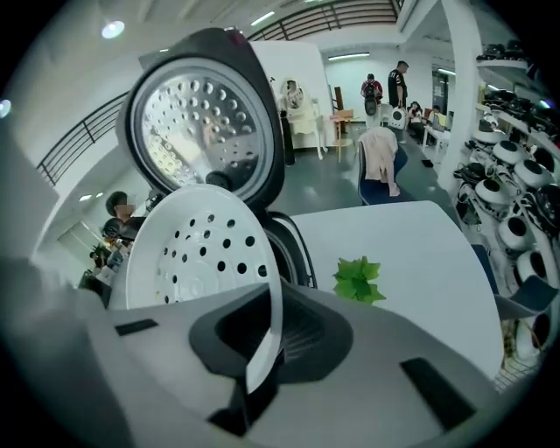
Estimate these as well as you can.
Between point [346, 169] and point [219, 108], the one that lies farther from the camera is point [346, 169].
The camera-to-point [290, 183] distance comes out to 82.5 in.
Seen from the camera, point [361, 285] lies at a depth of 8.2 in.
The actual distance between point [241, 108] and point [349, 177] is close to 80.9 in.
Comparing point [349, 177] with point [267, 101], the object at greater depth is point [349, 177].
